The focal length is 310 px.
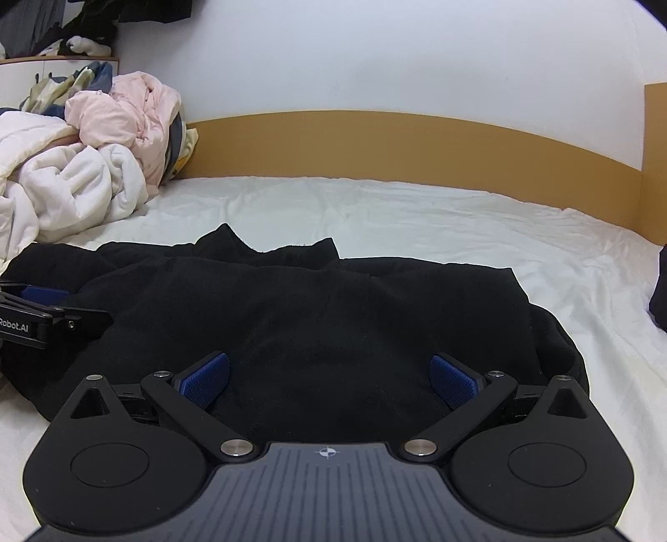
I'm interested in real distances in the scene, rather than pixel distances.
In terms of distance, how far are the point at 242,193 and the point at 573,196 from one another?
930 millimetres

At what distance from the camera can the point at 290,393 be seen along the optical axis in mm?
123

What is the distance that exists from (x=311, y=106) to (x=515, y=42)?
659 millimetres

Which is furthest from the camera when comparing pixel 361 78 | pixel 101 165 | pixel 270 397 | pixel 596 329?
pixel 361 78

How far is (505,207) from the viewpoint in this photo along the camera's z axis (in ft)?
2.207

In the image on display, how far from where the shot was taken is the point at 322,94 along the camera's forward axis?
82.5 cm

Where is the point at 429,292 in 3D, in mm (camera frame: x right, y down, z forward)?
(51, 5, 162)

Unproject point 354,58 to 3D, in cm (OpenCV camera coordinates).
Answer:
(6.3, -65.5, 74.7)

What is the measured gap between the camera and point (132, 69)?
924 millimetres

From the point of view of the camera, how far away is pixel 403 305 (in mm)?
157

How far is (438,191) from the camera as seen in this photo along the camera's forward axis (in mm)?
757

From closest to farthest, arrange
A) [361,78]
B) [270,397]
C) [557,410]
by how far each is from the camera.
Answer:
[557,410] < [270,397] < [361,78]

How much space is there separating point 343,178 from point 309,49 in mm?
437

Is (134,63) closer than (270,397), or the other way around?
(270,397)

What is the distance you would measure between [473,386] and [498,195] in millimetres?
839

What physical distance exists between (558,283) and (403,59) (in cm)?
74.8

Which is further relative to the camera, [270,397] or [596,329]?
[596,329]

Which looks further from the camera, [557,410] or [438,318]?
[438,318]

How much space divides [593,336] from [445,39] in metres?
0.849

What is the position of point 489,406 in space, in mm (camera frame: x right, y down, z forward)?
(41, 33, 71)

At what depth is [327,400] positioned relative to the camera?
0.393 ft

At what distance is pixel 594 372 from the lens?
0.566ft

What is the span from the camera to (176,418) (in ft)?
0.210
